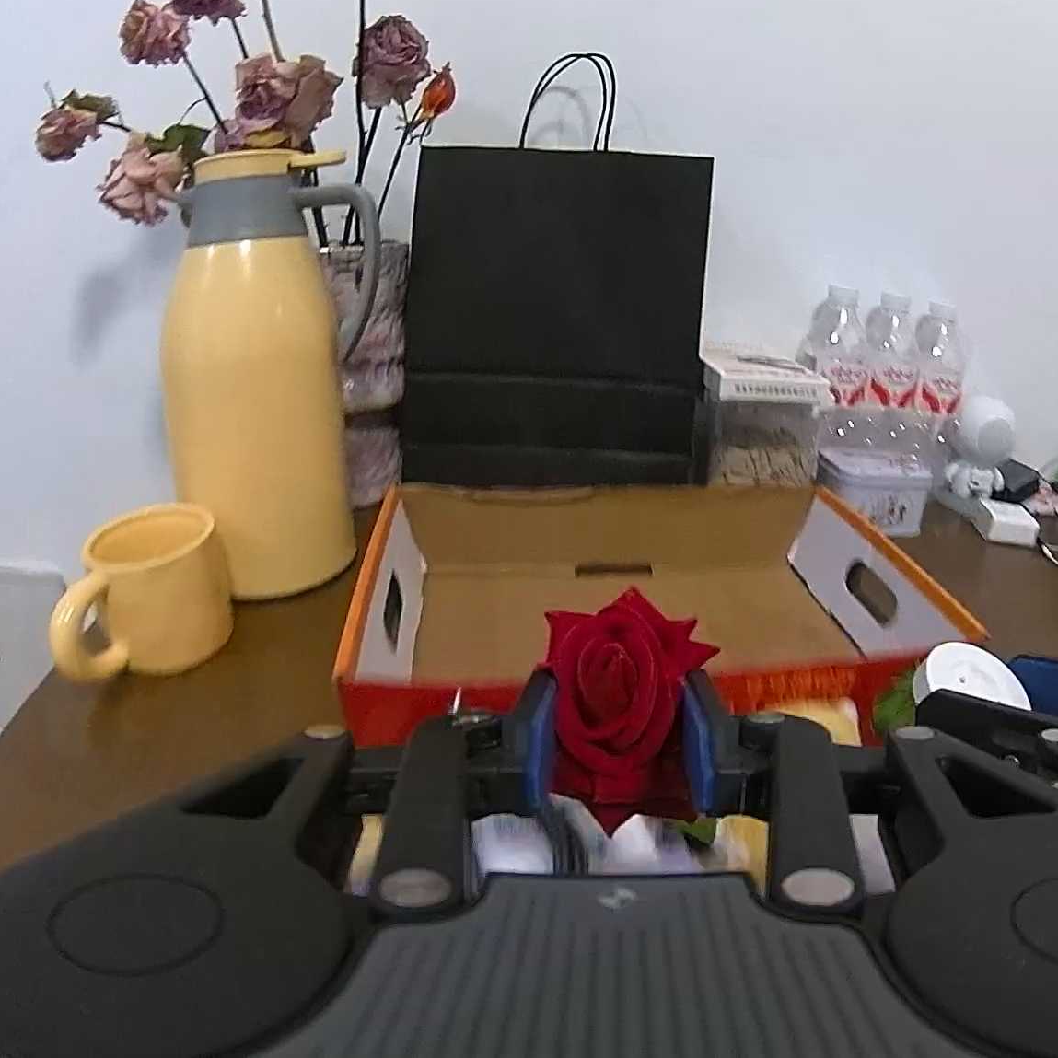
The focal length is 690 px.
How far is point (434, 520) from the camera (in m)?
0.48
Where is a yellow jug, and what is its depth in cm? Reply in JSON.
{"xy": [253, 395], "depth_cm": 39.9}
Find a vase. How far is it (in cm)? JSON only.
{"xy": [376, 360], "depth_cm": 55.5}
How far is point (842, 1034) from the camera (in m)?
0.04
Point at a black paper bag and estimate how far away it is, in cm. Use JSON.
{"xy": [558, 320], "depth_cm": 56.0}
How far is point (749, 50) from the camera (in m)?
0.56
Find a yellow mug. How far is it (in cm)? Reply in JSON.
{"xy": [154, 602], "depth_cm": 33.9}
